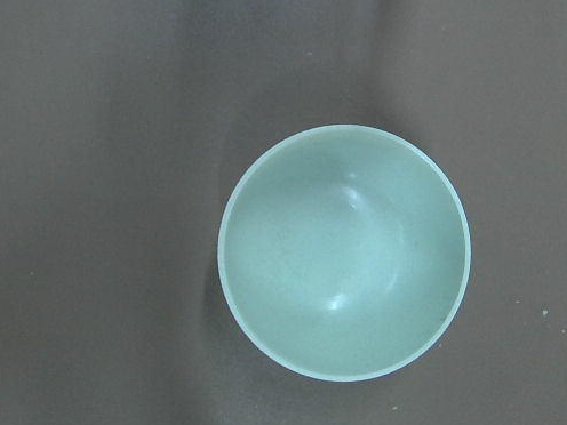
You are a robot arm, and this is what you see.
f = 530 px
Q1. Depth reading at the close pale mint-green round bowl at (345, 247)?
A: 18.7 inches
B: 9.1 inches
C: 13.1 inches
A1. C

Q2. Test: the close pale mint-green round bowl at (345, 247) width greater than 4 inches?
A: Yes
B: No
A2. A

